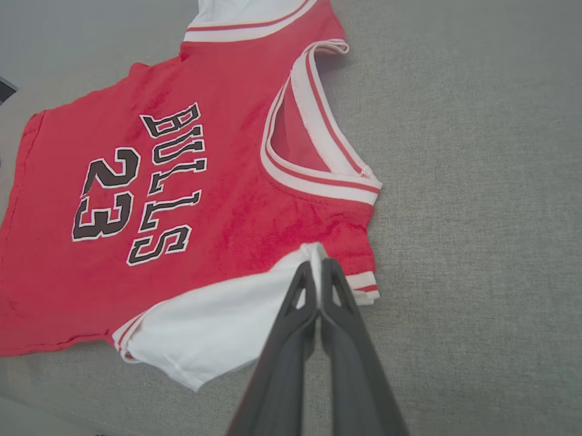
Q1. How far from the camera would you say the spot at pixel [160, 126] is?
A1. Somewhere near 306 mm.

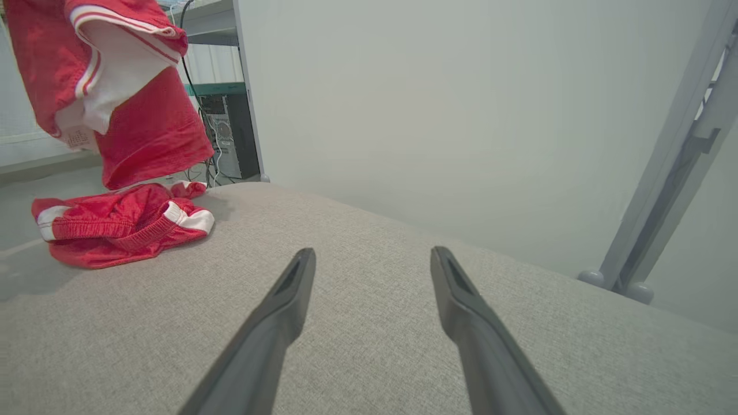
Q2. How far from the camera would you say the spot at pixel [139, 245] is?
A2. Somewhere near 282 mm.

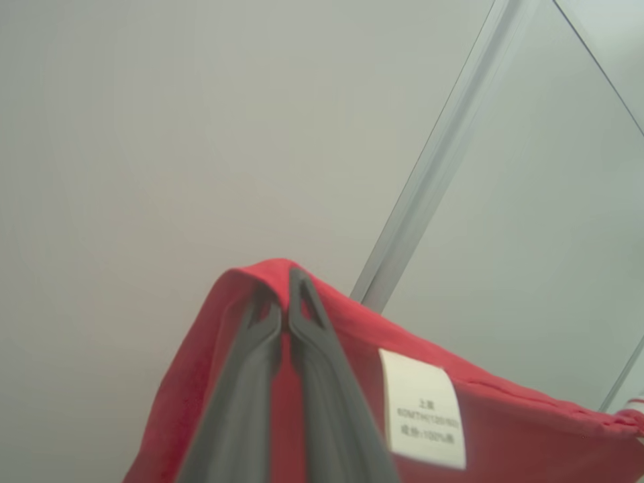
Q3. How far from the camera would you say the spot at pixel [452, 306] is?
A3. Somewhere near 596 mm.

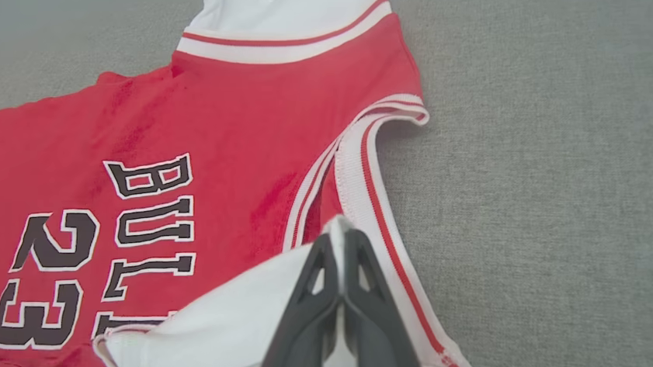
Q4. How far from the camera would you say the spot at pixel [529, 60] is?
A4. Somewhere near 208 mm.

